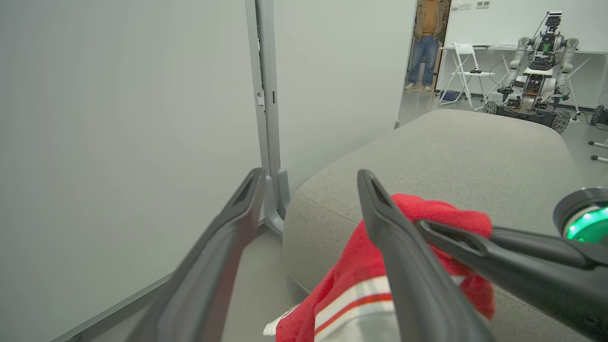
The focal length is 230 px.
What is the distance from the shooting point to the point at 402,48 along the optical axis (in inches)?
47.69

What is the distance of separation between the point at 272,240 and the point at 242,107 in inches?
18.53

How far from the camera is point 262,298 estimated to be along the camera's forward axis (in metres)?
0.622

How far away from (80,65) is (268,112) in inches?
16.90

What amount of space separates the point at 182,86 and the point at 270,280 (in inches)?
22.28

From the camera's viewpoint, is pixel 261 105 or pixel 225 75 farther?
pixel 261 105

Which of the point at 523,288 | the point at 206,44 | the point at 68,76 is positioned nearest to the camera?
the point at 523,288

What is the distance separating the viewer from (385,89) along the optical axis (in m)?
1.203

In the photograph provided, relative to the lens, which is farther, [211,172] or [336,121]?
[336,121]

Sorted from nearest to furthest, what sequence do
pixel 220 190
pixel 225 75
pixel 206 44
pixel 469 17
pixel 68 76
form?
pixel 68 76, pixel 206 44, pixel 225 75, pixel 220 190, pixel 469 17

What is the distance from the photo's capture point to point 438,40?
140.43 inches

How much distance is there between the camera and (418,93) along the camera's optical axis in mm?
4021

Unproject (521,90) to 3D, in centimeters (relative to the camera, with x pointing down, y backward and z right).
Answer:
(-73.4, -228.8, 221.7)

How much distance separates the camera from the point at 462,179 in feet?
1.535

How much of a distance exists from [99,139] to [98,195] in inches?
4.45

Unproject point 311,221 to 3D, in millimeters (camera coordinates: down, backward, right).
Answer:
(118, -464, 13)

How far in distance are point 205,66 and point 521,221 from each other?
67.6 centimetres

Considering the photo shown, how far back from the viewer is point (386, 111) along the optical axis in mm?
1290

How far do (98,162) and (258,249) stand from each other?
51.8 cm

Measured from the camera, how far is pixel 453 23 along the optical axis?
11.551ft

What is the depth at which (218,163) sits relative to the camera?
2.051ft

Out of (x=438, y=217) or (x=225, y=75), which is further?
(x=225, y=75)

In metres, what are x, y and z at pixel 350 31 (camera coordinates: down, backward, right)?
(-0.494, -0.864, 0.169)
